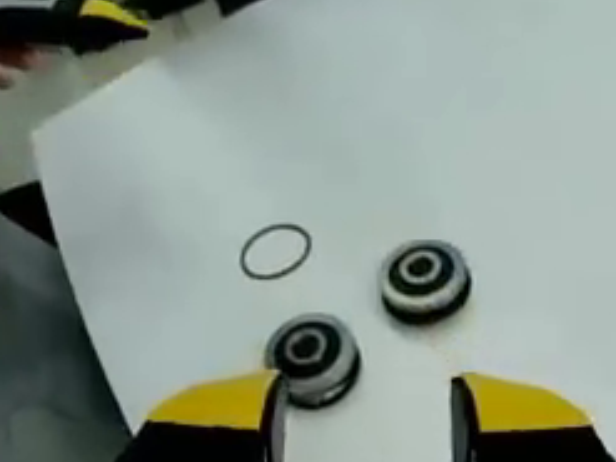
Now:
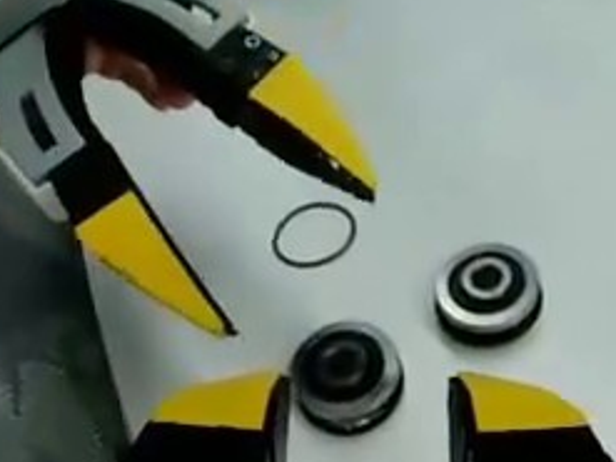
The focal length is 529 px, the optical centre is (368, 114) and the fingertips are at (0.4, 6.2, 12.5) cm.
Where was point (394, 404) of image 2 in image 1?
[354, 379]
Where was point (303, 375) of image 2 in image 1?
[274, 359]
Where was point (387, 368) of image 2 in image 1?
[344, 348]
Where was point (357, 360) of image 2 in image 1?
[318, 344]
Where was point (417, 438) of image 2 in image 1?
[381, 410]
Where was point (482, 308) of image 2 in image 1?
[418, 291]
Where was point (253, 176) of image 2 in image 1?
[218, 207]
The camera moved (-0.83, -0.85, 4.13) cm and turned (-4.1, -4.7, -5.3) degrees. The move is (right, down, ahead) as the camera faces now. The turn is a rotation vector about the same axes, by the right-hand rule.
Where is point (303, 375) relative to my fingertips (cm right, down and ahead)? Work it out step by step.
Match in image 1: (274, 359)
Lens distortion: significant, but it mostly cancels in the depth
Corrected for the turn = (274, 359) rotated by (4.1, 4.7, 5.3) degrees = (301, 305)
Parallax in y = 305 − 375 = -70 px
Pixels from centre = 305 − 114 = 191 px
Depth = (focal length × move down − pixels from centre × move ahead) / parallax = (529 × (-0.85) − 191 × 4.13) / (-70) = (-449.65 − 788.83) / (-70) = -1238.48 / (-70) = 17.7 cm
Right of the camera ≈ -2.4 cm
Down from the camera ≈ 9.6 cm
From the fingertips = (right, down, depth) − fingertips = (-2.4, 9.6, 17.7) − (0.4, 6.2, 12.5) = (-2.8, 3.4, 5.2) cm
Would the fingertips close on that exact spot? no
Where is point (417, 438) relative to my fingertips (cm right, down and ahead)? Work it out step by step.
Match in image 1: (381, 410)
Lens distortion: too large to triangulate
Depth ≈ 16.6 cm
Right of the camera ≈ 1.8 cm
Down from the camera ≈ 11.7 cm
From the fingertips = (right, down, depth) − fingertips = (1.8, 11.7, 16.6) − (0.4, 6.2, 12.5) = (1.4, 5.5, 4.1) cm
Would the fingertips close on that exact spot? no
